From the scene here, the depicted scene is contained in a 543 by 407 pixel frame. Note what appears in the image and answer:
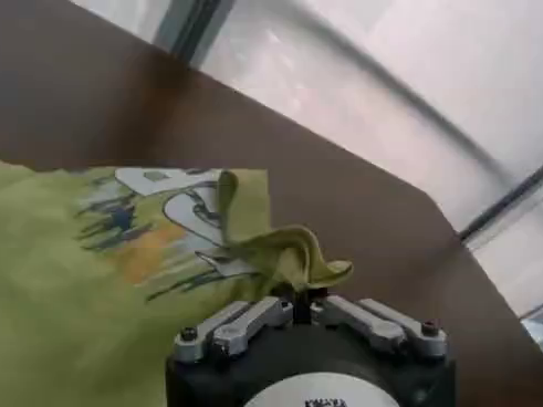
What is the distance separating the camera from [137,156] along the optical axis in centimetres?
38.6

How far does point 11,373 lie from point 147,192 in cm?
15.9

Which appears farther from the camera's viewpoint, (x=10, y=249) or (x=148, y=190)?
(x=148, y=190)

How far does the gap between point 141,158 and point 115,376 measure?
235 mm

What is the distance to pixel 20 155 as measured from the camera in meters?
0.301

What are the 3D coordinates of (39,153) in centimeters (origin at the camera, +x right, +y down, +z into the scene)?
(-19.8, -4.3, 31.4)

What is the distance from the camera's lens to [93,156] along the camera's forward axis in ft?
1.141

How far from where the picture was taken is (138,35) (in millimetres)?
602

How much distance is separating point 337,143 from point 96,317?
687 millimetres

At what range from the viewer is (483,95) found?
774 millimetres

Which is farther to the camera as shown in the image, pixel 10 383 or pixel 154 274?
pixel 154 274

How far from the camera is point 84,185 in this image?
0.293 meters

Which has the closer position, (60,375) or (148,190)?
(60,375)

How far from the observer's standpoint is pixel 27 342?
19.8 centimetres

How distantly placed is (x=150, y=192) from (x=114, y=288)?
95 mm

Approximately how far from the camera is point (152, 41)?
2.034 ft

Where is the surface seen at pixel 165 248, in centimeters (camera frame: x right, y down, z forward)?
(-8.1, 3.4, 27.9)

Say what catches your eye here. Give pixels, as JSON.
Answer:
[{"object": "shirt", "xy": [294, 253]}]
